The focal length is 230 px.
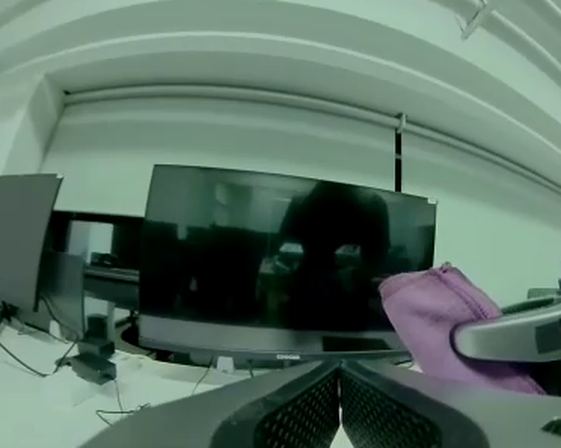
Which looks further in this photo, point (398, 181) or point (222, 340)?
point (398, 181)

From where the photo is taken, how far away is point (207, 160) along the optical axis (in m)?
0.914

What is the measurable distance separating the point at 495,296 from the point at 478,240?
321 mm

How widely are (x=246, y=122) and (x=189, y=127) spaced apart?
23.9 cm

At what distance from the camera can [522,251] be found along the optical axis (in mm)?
841

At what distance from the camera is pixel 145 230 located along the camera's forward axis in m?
0.432

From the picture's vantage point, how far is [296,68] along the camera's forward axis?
81.5cm

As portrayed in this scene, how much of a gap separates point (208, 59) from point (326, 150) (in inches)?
23.36

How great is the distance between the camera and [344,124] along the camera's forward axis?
949 mm

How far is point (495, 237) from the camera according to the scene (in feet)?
2.811

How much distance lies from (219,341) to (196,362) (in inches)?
7.94

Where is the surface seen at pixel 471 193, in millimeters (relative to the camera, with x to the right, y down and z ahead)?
(944, -182, 900)

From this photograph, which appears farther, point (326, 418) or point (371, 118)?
point (371, 118)

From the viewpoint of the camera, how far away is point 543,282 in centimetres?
80.1

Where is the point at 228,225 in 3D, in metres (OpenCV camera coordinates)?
(-0.096, 0.002, 0.429)

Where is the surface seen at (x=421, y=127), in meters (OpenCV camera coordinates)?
(0.649, -0.488, 0.929)

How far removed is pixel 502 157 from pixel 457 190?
47.5 centimetres

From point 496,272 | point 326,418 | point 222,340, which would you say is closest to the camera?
point 326,418

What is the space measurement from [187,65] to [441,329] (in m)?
1.137

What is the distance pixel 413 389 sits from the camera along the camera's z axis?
0.193 ft

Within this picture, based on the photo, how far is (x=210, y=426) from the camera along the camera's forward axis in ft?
0.174

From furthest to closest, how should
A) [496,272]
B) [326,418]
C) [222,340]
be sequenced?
[496,272], [222,340], [326,418]

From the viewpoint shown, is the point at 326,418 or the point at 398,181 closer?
the point at 326,418
